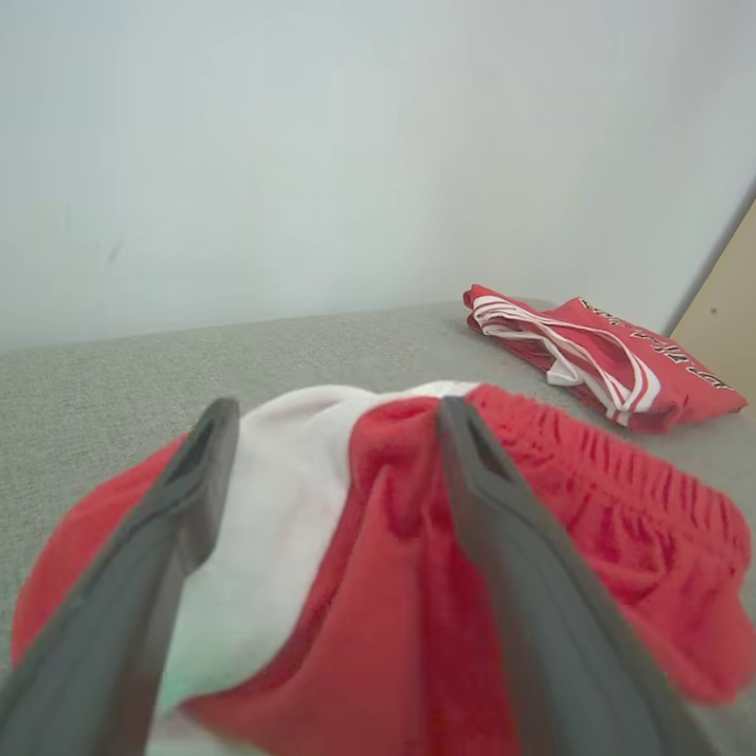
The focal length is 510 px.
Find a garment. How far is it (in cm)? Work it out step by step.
Position in the image: (622, 365)
Endpoints: (463, 299), (718, 415)
Size in the image = √((718 − 463)² + (415 − 299)²) = 280 px
Physical size ≈ 21.8 cm
Distance from the camera = focal length × physical size ÷ size in the image = 510 × 21.8 ÷ 280 = 39.7 cm
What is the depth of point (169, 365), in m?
0.31
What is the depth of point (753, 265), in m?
1.11
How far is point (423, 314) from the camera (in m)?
0.47
